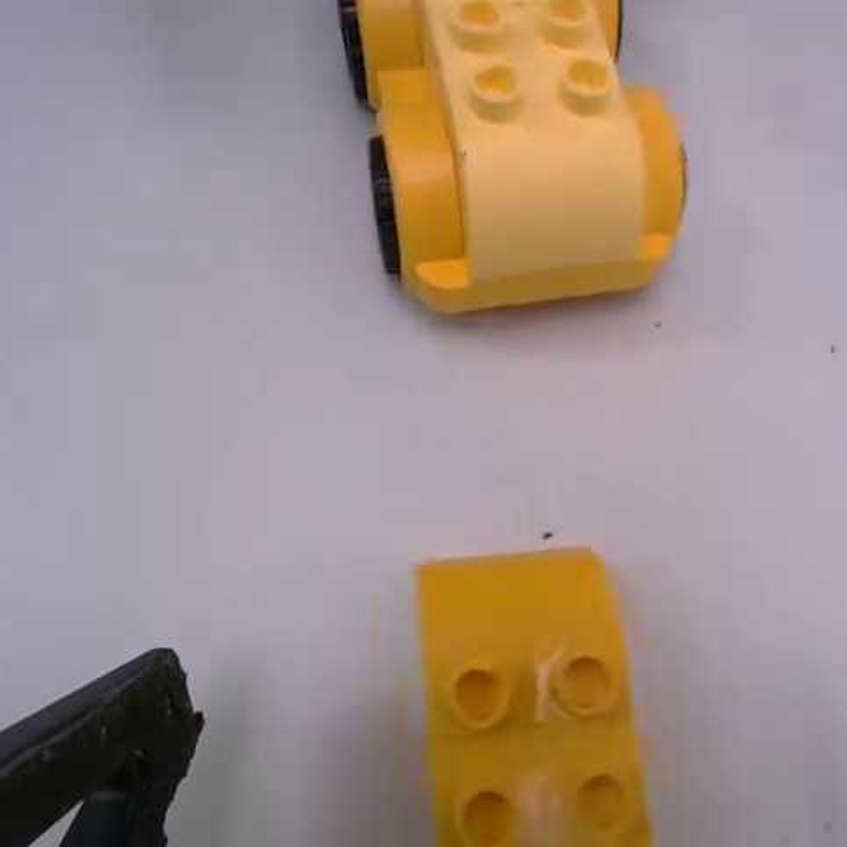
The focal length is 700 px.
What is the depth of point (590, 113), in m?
0.12
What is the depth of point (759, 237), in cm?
16.5
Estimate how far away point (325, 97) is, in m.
0.17
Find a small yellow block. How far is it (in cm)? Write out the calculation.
Position in the image: (530, 618)
Edges: (425, 716), (632, 695)
Apparent span = √((632 − 425)² + (716 − 695)²) = 208 px
True span ≈ 3.0 cm
Depth = focal length × true span ÷ apparent span = 700 × 3.0 ÷ 208 = 10.1 cm
